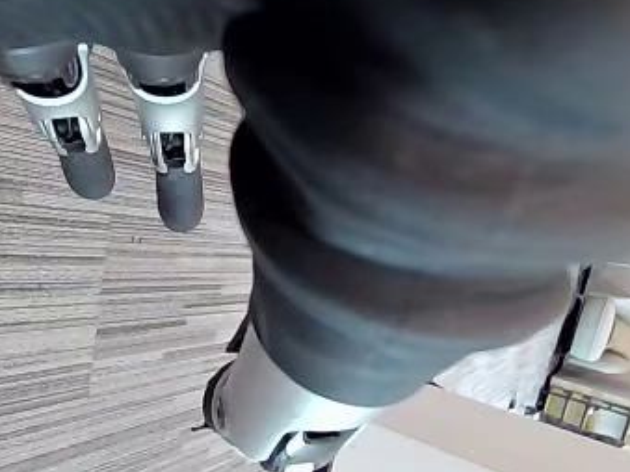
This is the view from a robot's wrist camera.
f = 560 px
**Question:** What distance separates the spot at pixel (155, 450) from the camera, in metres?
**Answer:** 1.187 metres from the camera.

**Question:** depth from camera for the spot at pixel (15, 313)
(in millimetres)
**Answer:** About 799 millimetres.

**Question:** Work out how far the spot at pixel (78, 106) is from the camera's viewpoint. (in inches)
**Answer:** Approximately 6.3 inches.

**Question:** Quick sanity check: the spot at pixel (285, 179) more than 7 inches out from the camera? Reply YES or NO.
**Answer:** NO

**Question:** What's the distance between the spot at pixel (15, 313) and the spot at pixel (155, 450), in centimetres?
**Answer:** Somewhere around 53.8 centimetres.

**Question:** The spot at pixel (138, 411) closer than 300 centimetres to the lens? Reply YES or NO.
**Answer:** YES

